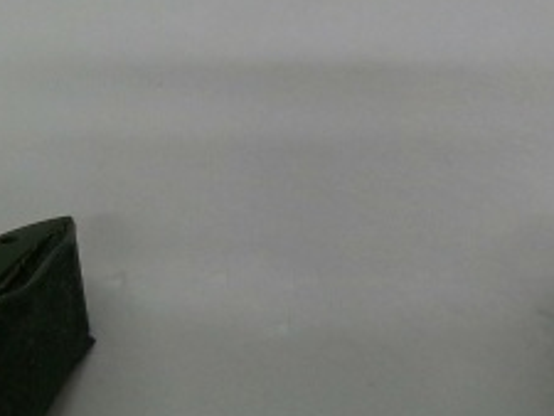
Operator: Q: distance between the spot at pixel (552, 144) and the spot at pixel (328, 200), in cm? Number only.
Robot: 6.6
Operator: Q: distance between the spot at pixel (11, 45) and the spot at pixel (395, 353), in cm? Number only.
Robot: 15.3
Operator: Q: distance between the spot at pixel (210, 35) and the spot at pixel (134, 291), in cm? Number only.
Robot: 8.7
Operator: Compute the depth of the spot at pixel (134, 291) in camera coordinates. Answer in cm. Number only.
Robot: 13.1
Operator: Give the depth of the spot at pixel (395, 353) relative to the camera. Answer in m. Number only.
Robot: 0.124
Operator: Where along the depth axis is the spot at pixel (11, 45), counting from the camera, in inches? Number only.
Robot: 7.0
